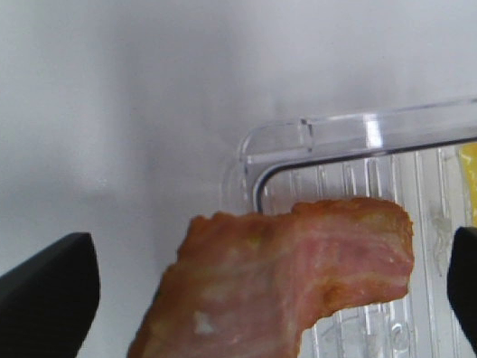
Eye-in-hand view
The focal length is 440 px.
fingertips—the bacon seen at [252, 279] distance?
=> Around 1.3 centimetres, I'd say.
